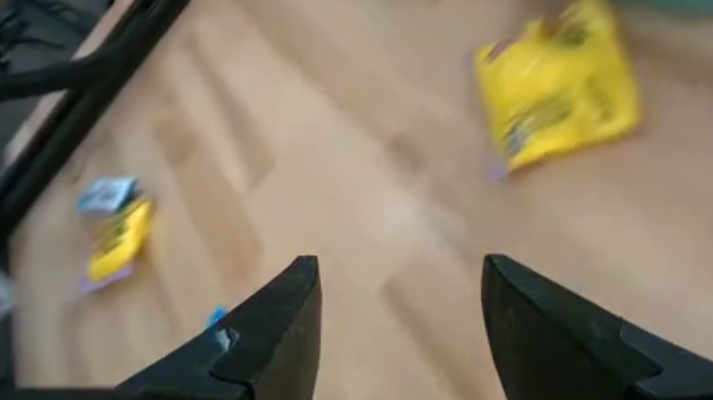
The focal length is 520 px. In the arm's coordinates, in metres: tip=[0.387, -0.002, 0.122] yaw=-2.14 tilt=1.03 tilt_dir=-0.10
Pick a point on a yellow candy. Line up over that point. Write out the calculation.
Yellow candy: at (556, 102)
Spot straight below the gripper: (593, 372)
Error right in the image ~ 0.014 m (measured parallel to the ground, though from here the point appears left of the landing spot)
Error up in the image ~ 0.108 m
Image right, in the arm's axes = (cos(yaw), sin(yaw)) = (cos(-2.14), sin(-2.14)) = (-0.539, -0.842)
Image up, in the arm's axes = (-sin(yaw), cos(yaw)) = (0.842, -0.539)
Move = error right * image right + error up * image up = 0.014 * (-0.539, -0.842) + 0.108 * (0.842, -0.539) = (0.083, -0.070) m
New position = tip + move = (0.387, -0.002) + (0.083, -0.070) = (0.470, -0.072) m
Length of the move = sqrt(0.083**2 + (-0.070)**2) = 0.109 m
Lined up already (within 0.02 m)? 0.109 >= 0.02, so no
